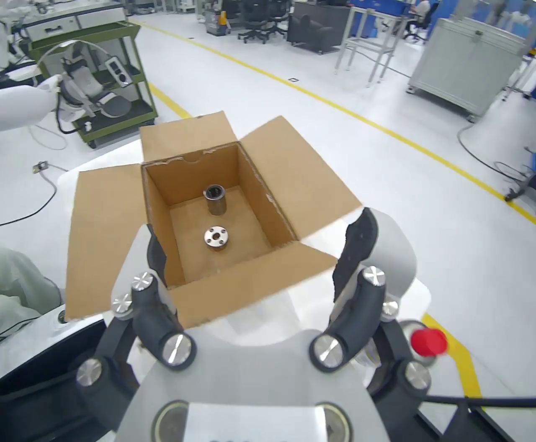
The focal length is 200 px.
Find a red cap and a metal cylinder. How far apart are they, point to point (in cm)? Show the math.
Red cap: at (427, 341), depth ≈ 22.7 cm
Metal cylinder: at (215, 194), depth ≈ 52.7 cm
Gap across the image ≈ 38.7 cm
Depth gap = 52.7 - 22.7 = 30.0 cm
Straight-line distance = √(gap across the image² + depth gap²) = √(38.7² + 30.0²) = 49.0 cm
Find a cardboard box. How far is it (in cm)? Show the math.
Position in the image: (283, 194)
Edge pixels: (73, 210), (319, 229)
Size in pixels = √((319 - 73)² + (229 - 210)²) = 247 px
Physical size ≈ 43.2 cm
Depth = focal length · physical size / size in pixels = 200 · 43.2 / 247 = 35.0 cm
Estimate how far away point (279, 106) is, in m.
2.26
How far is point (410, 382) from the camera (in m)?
0.06
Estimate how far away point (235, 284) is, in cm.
23.9
